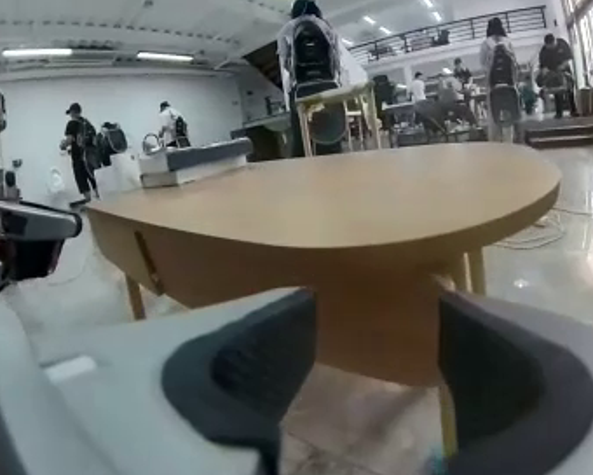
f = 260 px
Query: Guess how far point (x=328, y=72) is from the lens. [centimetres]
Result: Looks like 152.5 centimetres.
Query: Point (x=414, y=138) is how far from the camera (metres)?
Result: 3.559 metres or so.
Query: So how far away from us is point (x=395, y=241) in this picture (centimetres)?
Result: I'd say 13.8 centimetres.
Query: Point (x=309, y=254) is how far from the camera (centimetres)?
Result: Point (x=309, y=254) sits about 16.9 centimetres away.
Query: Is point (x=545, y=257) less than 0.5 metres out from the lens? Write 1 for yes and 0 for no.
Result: 0
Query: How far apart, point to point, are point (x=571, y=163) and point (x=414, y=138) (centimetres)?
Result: About 245.0 centimetres apart.
